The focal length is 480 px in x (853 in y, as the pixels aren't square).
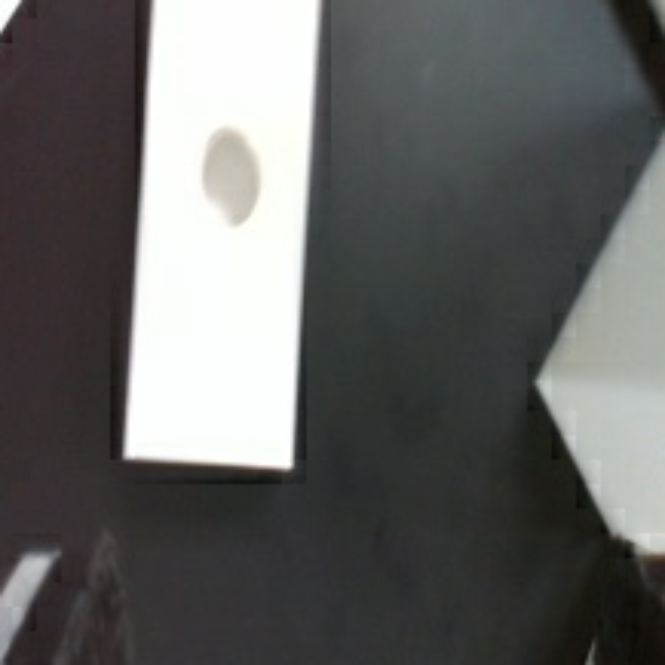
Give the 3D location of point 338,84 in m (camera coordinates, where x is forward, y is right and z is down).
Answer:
(0.216, 0.003, -0.062)

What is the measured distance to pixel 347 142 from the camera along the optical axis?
216 mm

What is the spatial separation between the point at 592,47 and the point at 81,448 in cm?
25.6

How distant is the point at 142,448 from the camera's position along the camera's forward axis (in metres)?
0.170

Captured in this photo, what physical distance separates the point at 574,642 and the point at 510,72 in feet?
0.511

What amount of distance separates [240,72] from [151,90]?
0.103 ft

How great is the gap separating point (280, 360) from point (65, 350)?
8.8 cm

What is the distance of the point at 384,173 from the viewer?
21.9cm

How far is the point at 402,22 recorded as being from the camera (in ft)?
0.727

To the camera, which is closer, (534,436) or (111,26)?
(111,26)

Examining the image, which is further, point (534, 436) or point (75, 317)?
point (534, 436)

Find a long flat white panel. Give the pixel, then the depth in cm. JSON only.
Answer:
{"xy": [219, 240], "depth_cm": 17.6}

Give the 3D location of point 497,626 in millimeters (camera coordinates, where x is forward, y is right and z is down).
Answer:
(224, 76, 76)

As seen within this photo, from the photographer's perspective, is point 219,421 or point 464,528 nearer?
point 219,421

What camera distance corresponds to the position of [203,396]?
0.571 feet

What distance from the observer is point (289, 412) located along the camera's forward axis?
0.587 feet

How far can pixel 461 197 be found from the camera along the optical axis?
0.226 meters

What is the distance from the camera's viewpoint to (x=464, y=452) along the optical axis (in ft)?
0.733
